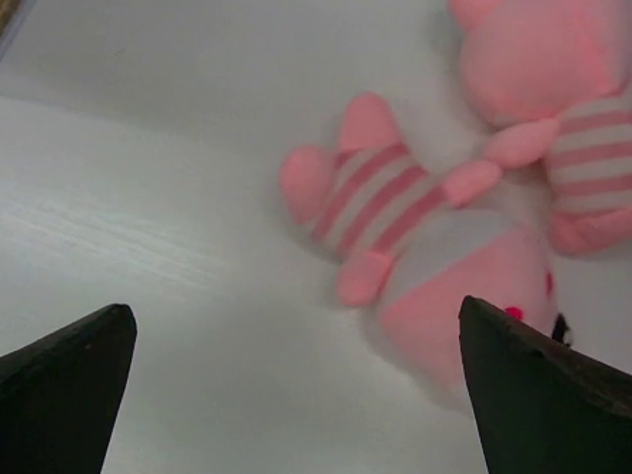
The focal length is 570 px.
Reading the objects left to right like words in a sentence, does the pink animal seen at (418, 254) come before or after the pink plush seen at (558, 36)?
Before
In a photo editor, should I drag the pink animal seen at (418, 254) left or right to bring it horizontally closer to the pink plush seen at (558, 36)?
Right
